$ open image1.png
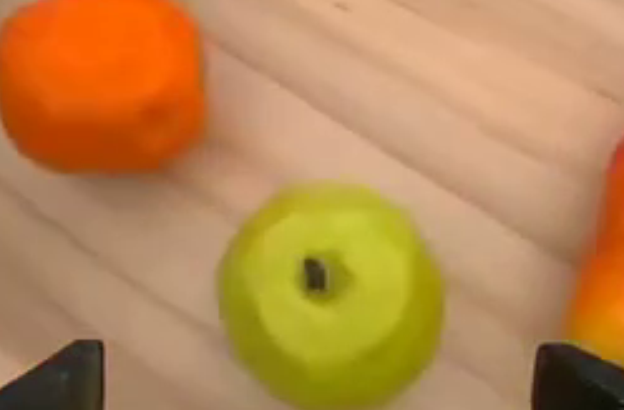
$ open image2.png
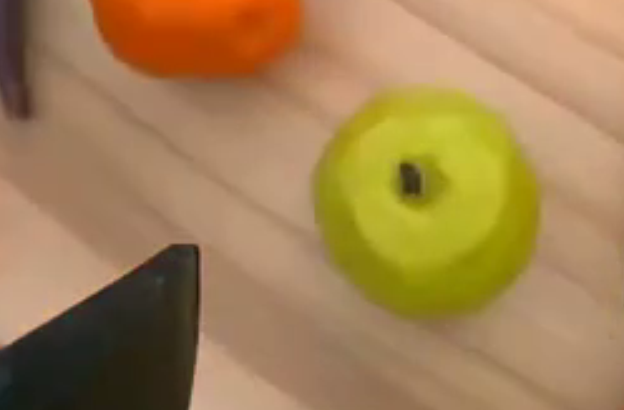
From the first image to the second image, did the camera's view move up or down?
down
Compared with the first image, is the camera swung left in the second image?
yes
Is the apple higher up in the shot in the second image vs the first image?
yes
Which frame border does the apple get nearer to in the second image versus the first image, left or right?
right
